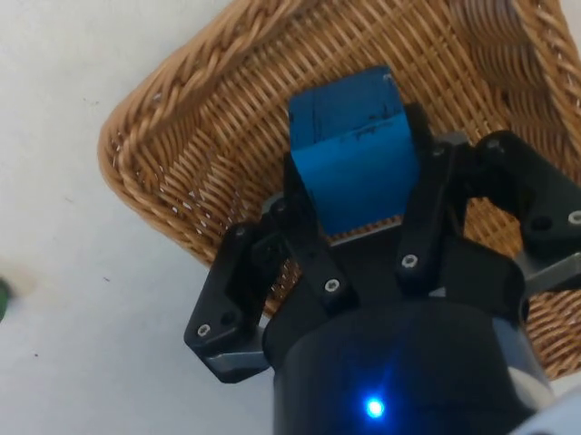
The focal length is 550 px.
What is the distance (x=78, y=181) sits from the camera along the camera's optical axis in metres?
0.33

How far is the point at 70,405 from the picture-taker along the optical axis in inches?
19.20

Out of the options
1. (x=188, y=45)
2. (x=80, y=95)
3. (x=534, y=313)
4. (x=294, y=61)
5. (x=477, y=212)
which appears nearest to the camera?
(x=188, y=45)

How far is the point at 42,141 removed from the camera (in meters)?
0.31

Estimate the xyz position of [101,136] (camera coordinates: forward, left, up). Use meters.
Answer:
(0.232, 0.080, 0.038)

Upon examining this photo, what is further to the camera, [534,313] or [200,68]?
[534,313]

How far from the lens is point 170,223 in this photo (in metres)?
0.26

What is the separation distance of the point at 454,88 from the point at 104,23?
172 millimetres

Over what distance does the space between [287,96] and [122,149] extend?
86mm

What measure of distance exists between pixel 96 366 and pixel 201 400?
0.305 feet

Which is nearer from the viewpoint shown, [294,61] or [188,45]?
[188,45]

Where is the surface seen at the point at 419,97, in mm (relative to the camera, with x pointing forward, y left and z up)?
(275, -63, 65)

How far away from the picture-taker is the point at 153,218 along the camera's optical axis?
0.26m

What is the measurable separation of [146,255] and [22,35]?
0.498 feet

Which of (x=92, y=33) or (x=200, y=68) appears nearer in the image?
(x=200, y=68)

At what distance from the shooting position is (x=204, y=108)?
0.914ft

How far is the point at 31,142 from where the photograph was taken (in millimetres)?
311

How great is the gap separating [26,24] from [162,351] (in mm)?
258

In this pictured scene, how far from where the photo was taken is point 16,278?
38.3 cm

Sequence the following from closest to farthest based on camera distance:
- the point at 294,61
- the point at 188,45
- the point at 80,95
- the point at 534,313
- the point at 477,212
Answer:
the point at 188,45 → the point at 294,61 → the point at 80,95 → the point at 477,212 → the point at 534,313

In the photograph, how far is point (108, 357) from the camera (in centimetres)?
44.1

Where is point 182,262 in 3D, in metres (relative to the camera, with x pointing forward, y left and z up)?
(0.372, 0.074, -0.024)

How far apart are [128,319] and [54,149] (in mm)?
149
